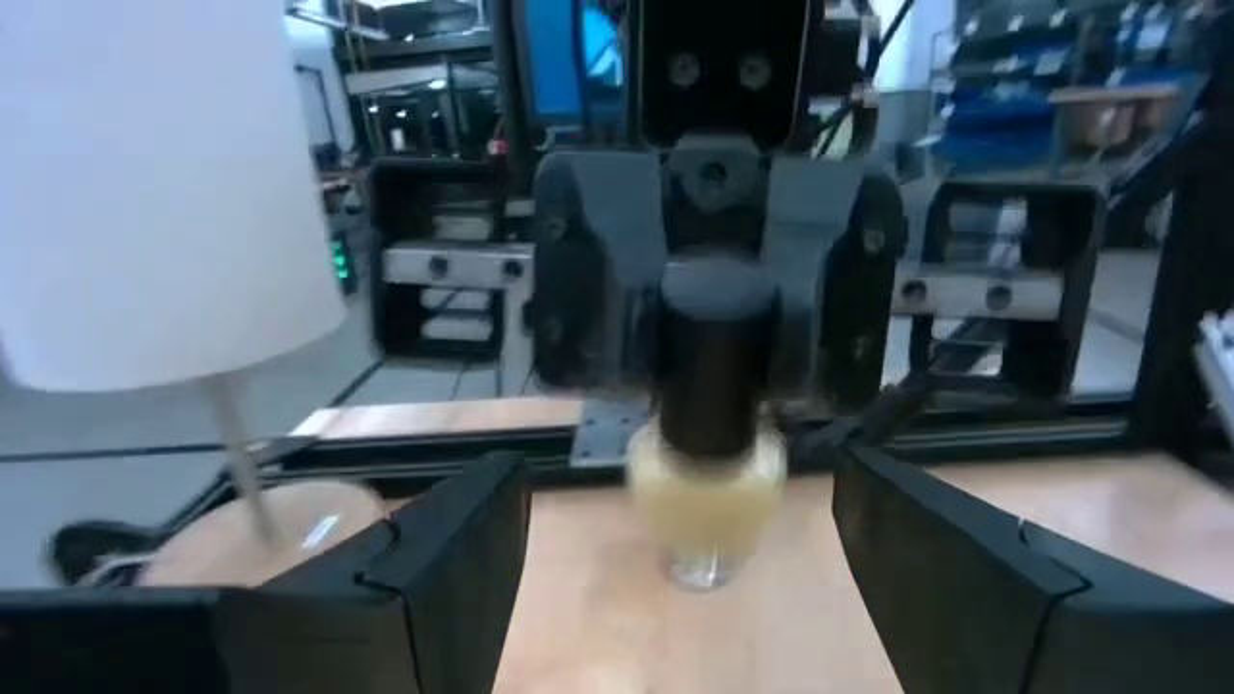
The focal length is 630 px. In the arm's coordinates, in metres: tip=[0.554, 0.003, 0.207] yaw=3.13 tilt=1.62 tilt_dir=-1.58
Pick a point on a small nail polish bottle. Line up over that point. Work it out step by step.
Small nail polish bottle: at (704, 463)
Where the gripper would land: (681, 485)
Gap right in the picture: about 0.004 m
Gap up in the picture: about -0.007 m (measured in the arm's xy plane; from this camera angle, the point appears above the landing spot)
Picture right, in the arm's axes = (cos(yaw), sin(yaw)) = (cos(3.13), sin(3.13)) = (-1.000, 0.012)
Picture up, in the arm's axes = (-sin(yaw), cos(yaw)) = (-0.012, -1.000)
Move = gap right * picture right + gap up * picture up = 0.004 * (-1.000, 0.012) + (-0.007) * (-0.012, -1.000) = (-0.004, 0.007) m
New position = tip + move = (0.554, 0.003) + (-0.004, 0.007) = (0.550, 0.010) m
Length of the move = sqrt((-0.004)^2 + 0.007^2) = 0.008 m
Lined up to begin with (within 0.02 m)? 0.008 < 0.02, so yes
